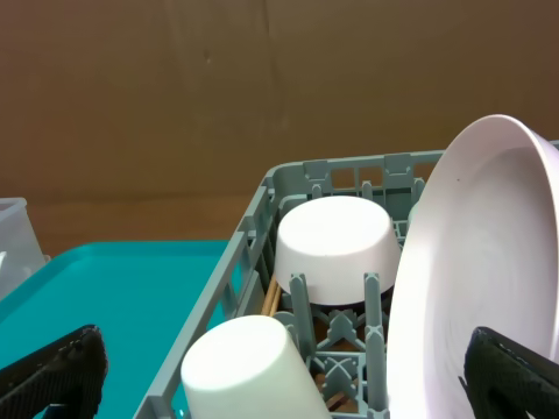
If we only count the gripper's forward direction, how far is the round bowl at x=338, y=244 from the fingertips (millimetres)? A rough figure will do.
190 millimeters
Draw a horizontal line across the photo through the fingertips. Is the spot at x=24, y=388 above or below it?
Below
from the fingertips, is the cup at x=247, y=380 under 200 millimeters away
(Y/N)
Y
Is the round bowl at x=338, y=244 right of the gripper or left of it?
Right
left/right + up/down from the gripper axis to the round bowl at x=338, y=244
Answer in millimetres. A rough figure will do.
Right by 42 millimeters, down by 81 millimeters
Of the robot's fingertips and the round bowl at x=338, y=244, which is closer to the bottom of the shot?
The robot's fingertips
